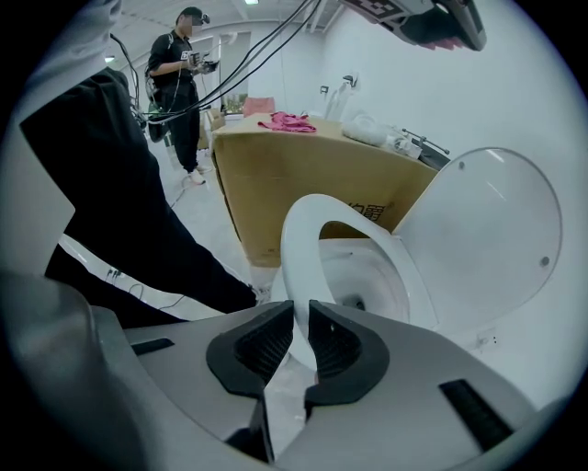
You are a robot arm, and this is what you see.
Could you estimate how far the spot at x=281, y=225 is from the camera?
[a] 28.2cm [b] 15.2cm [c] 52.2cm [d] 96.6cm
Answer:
[c]
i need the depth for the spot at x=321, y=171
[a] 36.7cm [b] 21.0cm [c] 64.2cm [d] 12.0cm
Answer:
[a]
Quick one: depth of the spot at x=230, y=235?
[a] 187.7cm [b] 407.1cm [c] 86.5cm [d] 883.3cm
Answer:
[c]
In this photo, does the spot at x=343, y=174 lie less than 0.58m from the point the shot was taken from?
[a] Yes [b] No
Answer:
[a]
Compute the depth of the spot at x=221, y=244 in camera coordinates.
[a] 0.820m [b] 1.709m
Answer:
[a]
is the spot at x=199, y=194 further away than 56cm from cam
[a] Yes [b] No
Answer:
[a]
